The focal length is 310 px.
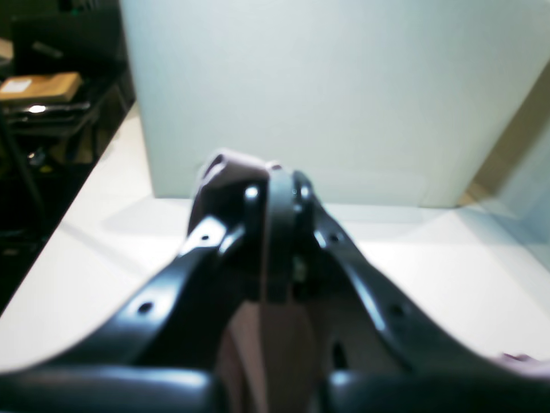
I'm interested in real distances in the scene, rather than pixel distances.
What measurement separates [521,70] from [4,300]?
47.29 inches

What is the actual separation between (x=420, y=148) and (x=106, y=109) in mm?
909

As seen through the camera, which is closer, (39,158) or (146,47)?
(146,47)

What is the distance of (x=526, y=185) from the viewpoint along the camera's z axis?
2.481 feet

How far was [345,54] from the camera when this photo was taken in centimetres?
53.2

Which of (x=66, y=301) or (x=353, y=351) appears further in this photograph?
(x=66, y=301)

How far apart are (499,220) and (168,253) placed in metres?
0.779

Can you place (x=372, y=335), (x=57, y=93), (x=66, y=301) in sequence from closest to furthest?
(x=372, y=335), (x=66, y=301), (x=57, y=93)

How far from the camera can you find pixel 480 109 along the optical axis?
0.614 metres

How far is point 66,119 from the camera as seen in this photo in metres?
0.750

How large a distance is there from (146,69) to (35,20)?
0.477 metres

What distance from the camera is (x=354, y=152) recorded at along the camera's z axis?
0.664m

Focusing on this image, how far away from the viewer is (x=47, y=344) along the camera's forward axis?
44.4 cm

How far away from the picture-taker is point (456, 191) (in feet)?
2.453

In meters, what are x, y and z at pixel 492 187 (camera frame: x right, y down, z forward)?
(0.590, -0.051, 0.847)

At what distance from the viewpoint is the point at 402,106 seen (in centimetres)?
60.0

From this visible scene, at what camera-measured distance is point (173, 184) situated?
0.696 m

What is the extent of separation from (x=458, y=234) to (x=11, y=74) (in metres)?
1.183

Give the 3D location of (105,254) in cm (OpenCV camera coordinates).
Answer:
(-31.9, 9.1, 57.9)

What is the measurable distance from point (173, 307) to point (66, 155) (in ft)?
3.011

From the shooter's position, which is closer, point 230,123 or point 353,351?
point 353,351

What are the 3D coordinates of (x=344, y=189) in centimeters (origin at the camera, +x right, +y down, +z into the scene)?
(16.0, -3.9, 72.9)

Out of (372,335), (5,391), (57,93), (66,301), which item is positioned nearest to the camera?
(5,391)
